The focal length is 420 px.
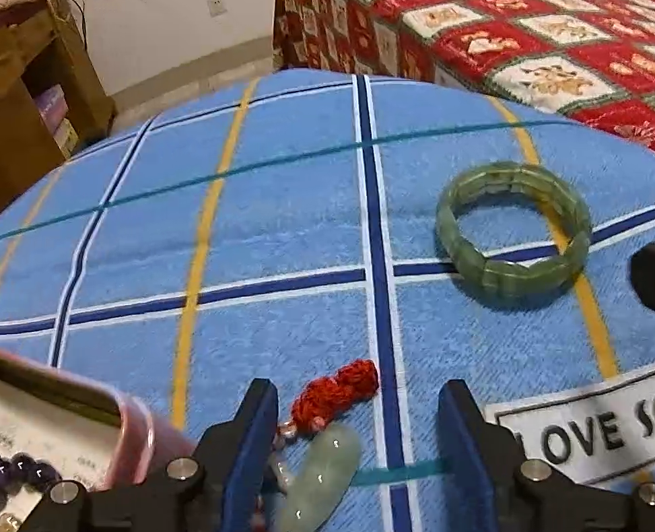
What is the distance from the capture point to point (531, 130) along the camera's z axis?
0.614 feet

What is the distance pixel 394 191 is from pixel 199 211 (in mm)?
97

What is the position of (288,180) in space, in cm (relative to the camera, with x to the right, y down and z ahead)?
(-2.0, -4.2, 20.2)

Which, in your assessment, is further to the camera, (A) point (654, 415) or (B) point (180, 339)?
(B) point (180, 339)

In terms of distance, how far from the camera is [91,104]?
5.040ft

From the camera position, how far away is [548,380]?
12.1cm

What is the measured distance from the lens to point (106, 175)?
0.247 meters

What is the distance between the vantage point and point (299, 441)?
0.125 metres

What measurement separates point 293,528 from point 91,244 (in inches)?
7.12

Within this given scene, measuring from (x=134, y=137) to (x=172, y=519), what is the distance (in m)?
0.277

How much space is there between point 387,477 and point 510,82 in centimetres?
30.9

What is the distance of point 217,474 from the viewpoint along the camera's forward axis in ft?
0.252

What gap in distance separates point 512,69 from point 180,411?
342 millimetres

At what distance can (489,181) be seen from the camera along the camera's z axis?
17.0cm

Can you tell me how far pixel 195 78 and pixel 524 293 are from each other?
2162 millimetres

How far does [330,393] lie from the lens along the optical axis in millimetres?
127

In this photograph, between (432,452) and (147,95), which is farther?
(147,95)

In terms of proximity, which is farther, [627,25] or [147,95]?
[147,95]

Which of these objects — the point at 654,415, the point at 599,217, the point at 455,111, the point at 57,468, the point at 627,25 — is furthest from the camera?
the point at 627,25

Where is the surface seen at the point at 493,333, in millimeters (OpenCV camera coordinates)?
(59, 24, 137)

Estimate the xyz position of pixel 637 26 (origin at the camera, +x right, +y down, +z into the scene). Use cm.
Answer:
(37.4, -30.5, 33.9)

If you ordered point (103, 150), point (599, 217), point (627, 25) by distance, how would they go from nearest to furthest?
point (599, 217), point (103, 150), point (627, 25)

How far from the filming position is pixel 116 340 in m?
0.164
